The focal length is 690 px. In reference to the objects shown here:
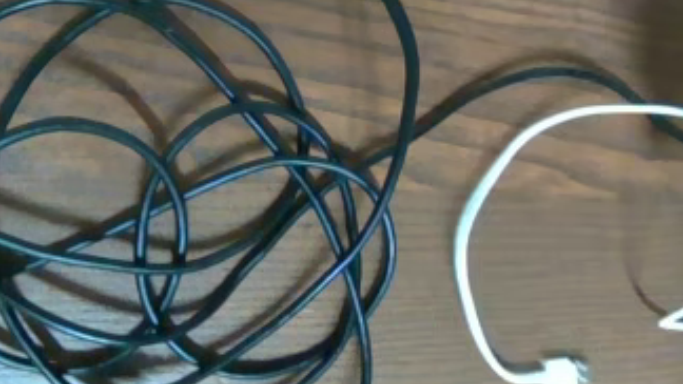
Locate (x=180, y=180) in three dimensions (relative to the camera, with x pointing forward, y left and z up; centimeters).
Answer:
(26.8, 6.3, 0.4)

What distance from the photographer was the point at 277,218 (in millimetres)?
280

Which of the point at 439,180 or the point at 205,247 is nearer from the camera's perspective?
the point at 205,247

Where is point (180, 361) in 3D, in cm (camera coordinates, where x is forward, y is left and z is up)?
(26.8, 6.4, -6.8)

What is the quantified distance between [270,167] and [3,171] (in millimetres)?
97

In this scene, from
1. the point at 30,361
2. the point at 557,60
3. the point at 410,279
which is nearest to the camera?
the point at 30,361

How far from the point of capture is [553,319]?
331mm

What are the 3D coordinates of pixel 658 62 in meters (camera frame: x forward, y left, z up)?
(0.352, -0.161, 0.065)

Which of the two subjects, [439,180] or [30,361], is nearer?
[30,361]

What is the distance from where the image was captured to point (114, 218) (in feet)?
0.850

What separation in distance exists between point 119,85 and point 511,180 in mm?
178

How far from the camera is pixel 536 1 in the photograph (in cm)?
32.6

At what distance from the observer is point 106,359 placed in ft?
0.841

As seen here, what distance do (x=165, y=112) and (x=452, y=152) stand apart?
0.414ft

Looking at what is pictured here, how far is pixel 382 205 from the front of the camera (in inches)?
11.07

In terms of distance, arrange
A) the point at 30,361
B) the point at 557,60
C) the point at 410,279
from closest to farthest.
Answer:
the point at 30,361 → the point at 410,279 → the point at 557,60

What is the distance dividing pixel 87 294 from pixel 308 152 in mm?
103

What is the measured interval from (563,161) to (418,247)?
0.286 ft

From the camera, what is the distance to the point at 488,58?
31.7 centimetres

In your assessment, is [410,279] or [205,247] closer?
[205,247]

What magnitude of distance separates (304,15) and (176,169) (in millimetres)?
82

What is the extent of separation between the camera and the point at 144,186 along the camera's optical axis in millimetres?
263

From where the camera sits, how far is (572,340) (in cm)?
33.5
